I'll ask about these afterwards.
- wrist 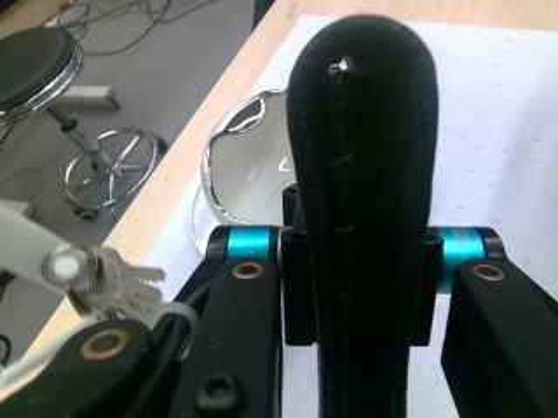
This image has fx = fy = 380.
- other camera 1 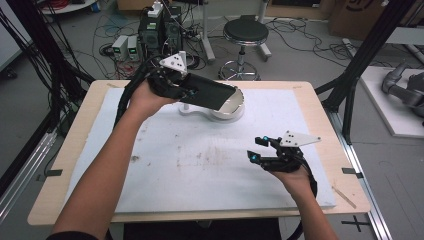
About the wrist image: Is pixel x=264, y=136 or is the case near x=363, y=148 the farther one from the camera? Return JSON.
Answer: {"result": "pixel x=264, y=136"}
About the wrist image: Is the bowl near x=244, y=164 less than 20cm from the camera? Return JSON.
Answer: {"result": false}
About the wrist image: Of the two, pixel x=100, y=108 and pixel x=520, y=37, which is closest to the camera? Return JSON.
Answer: {"result": "pixel x=520, y=37"}
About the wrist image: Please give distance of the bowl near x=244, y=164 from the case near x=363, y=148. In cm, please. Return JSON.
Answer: {"result_cm": 24.1}
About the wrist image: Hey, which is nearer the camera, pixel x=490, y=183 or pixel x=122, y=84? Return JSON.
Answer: {"result": "pixel x=490, y=183"}
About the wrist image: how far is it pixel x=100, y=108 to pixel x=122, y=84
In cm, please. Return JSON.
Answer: {"result_cm": 15.2}
